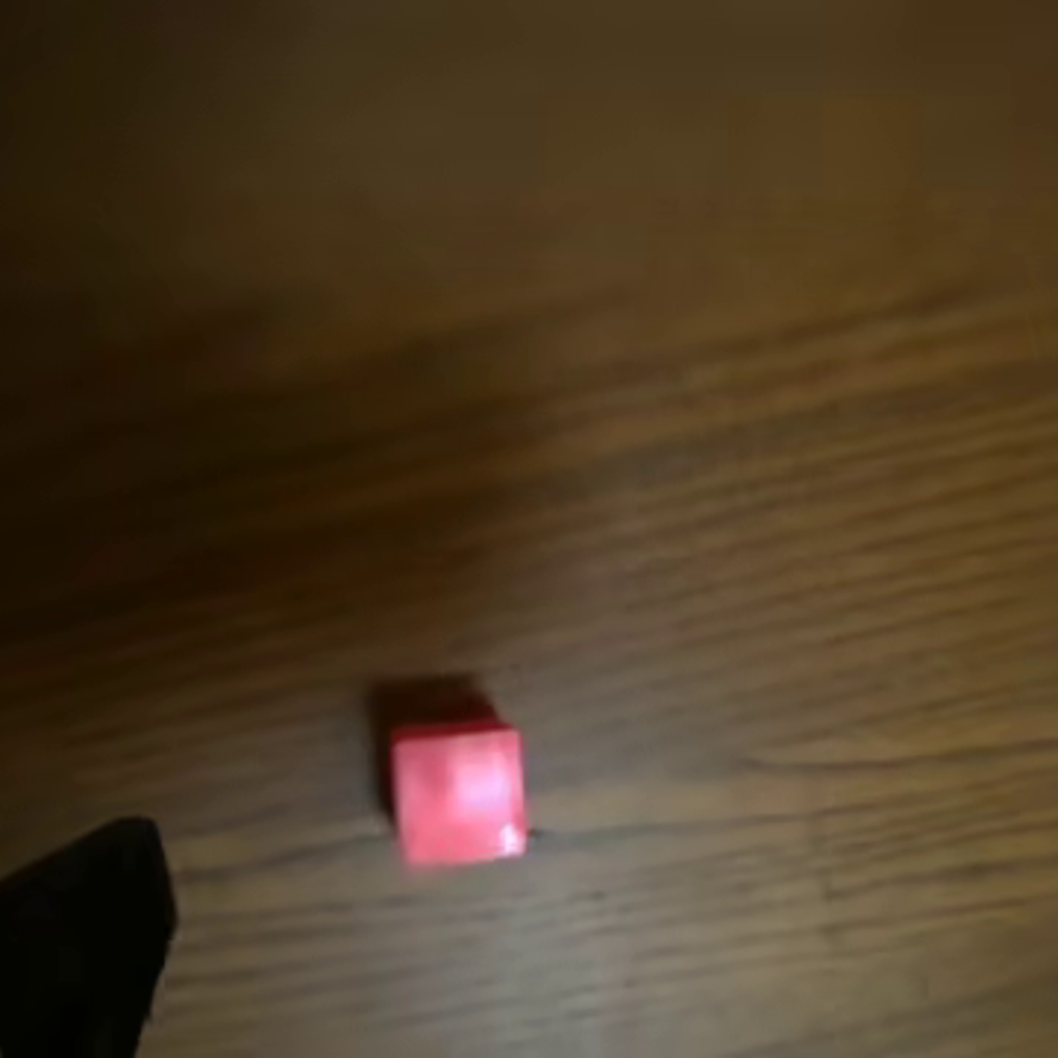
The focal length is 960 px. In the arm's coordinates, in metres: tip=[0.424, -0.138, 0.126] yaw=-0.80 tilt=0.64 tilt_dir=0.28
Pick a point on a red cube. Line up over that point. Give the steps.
Red cube: pixel (454, 759)
Spot straight below the gripper: (475, 744)
Offset right in the picture ~ -0.004 m
Offset up in the picture ~ -0.003 m
Picture right, in the arm's axes = (cos(yaw), sin(yaw)) = (cos(-0.80), sin(-0.80)) = (0.697, -0.717)
Picture up, in the arm's axes = (-sin(yaw), cos(yaw)) = (0.717, 0.697)
Move = offset right * picture right + offset up * picture up = -0.004 * (0.697, -0.717) + (-0.003) * (0.717, 0.697) = (-0.005, 0.001) m
New position = tip + move = (0.424, -0.138) + (-0.005, 0.001) = (0.419, -0.137) m
Distance to move = sqrt((-0.005)**2 + 0.001**2) = 0.005 m
Lined up before moving (within 0.02 m)? 0.005 < 0.02, so yes
